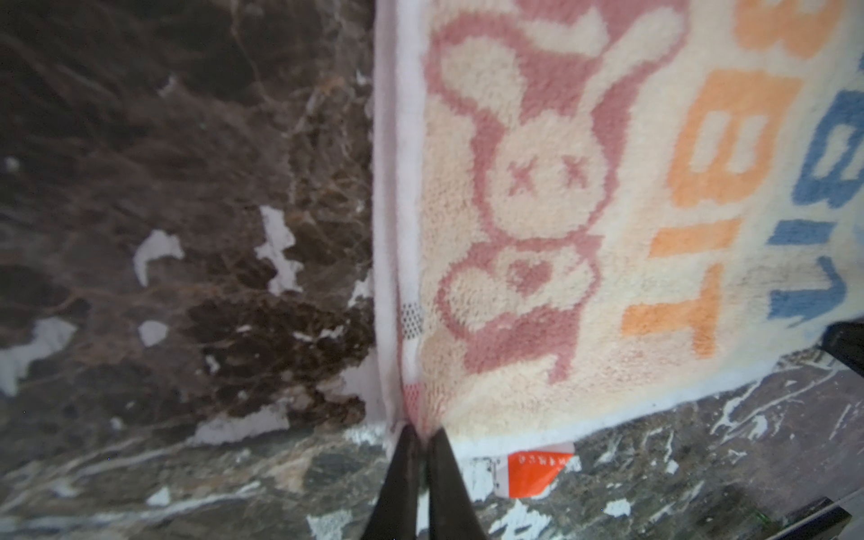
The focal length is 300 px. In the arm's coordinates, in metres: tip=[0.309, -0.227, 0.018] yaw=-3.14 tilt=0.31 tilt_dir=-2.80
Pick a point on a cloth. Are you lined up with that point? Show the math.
Cloth: pixel (619, 154)
Going straight down, the gripper lands at: (411, 425)
Gap right in the image ≈ 0.057 m
Gap up in the image ≈ 0.080 m
Image right, in the arm's axes = (cos(yaw), sin(yaw)) = (cos(-3.14), sin(-3.14)) = (-1.000, -0.002)
Image up, in the arm's axes = (-sin(yaw), cos(yaw)) = (0.002, -1.000)
Move = gap right * image right + gap up * image up = 0.057 * (-1.000, -0.002) + 0.080 * (0.002, -1.000) = (-0.057, -0.080) m
Goal = tip + move = (0.309, -0.227) + (-0.057, -0.080) = (0.252, -0.307) m
Distance to move = sqrt((-0.057)^2 + (-0.080)^2) = 0.098 m
Lined up (within 0.02 m)? 0.098 >= 0.02, so no
